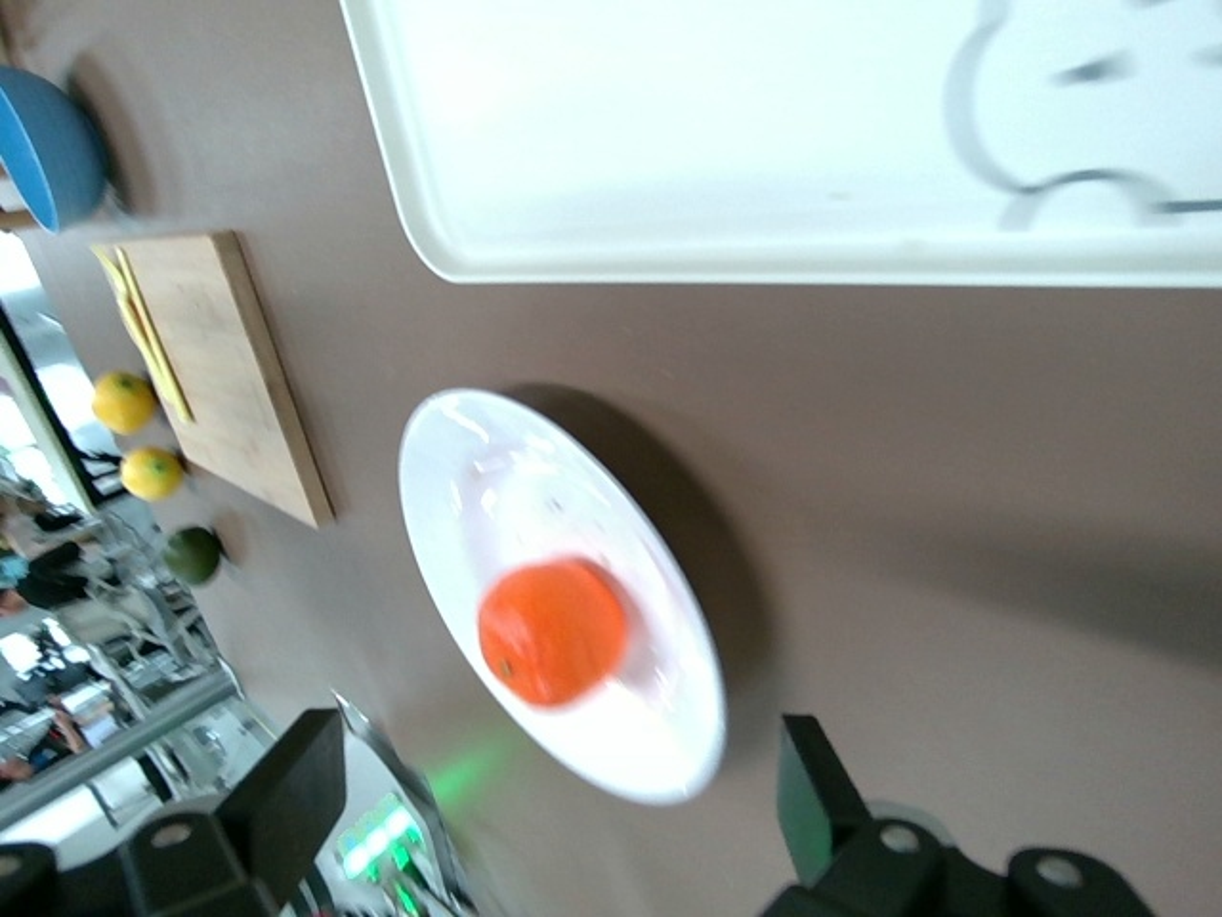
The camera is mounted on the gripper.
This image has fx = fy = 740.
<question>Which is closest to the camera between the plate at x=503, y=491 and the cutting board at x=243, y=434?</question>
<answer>plate</answer>
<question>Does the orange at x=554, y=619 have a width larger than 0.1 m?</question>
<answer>nope</answer>
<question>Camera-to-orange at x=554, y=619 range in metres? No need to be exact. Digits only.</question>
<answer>0.34</answer>
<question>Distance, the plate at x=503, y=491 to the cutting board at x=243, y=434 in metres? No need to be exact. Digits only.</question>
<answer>0.37</answer>
